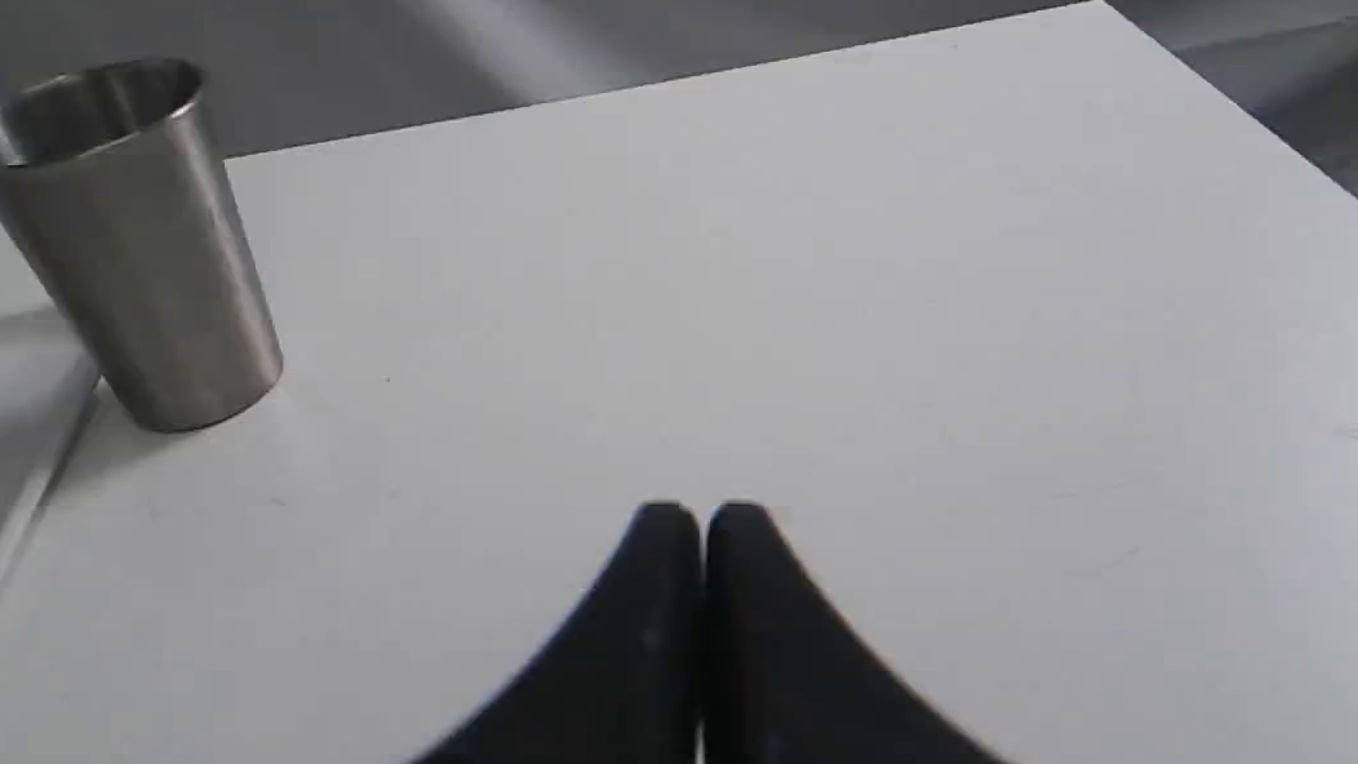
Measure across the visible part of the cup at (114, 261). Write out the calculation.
Actual size ≈ 14.5 cm
Edges: (62, 75), (162, 430)
Apparent size = √((162 - 62)² + (430 - 75)²) = 369 px
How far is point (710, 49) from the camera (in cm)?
129.7
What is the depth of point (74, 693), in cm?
34.9
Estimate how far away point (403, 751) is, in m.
0.317
